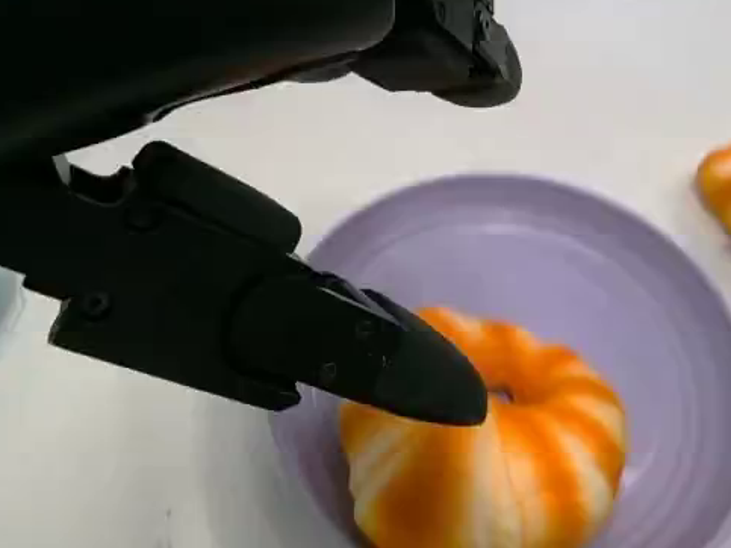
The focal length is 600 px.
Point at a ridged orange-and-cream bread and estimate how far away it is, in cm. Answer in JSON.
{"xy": [527, 480], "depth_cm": 19.2}
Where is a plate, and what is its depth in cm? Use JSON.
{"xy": [538, 255], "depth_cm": 30.2}
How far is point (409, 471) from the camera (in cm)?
19.6
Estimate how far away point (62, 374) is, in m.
0.275
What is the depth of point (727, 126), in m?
0.373
